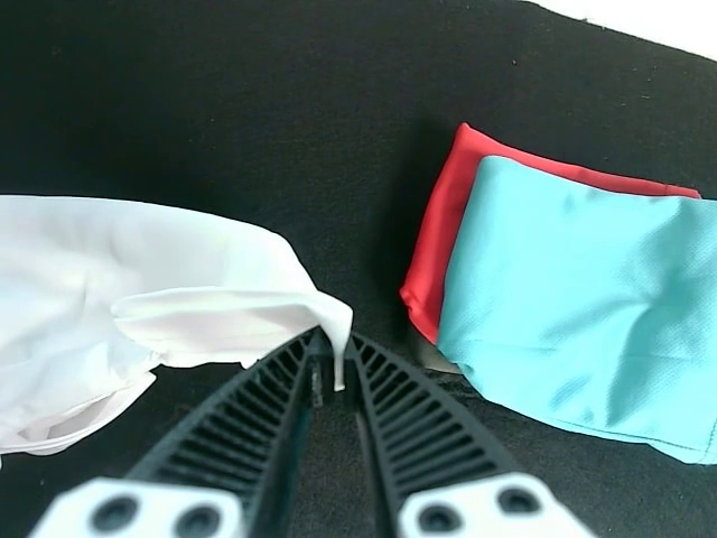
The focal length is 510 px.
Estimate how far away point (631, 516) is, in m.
0.321
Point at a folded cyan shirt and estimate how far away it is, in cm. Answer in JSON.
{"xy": [583, 304], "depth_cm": 26.3}
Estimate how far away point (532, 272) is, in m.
0.266
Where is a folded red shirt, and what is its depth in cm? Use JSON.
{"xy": [443, 235], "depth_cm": 29.5}
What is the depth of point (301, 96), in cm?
36.3
